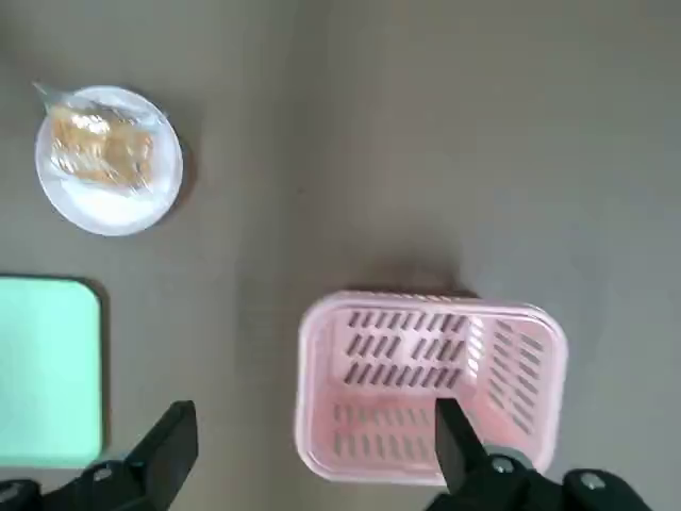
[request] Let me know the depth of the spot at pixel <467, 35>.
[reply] 52.8 centimeters
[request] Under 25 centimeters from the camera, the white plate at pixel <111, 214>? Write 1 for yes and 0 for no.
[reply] 0
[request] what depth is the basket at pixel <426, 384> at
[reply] 58.7 centimeters
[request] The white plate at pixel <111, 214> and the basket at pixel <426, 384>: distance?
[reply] 49.0 centimeters
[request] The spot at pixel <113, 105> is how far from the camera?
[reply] 51.8 centimeters
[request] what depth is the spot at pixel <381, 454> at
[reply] 47.2 centimeters
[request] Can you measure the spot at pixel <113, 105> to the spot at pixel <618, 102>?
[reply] 65.7 centimeters
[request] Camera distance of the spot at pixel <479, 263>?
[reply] 56.4 centimeters
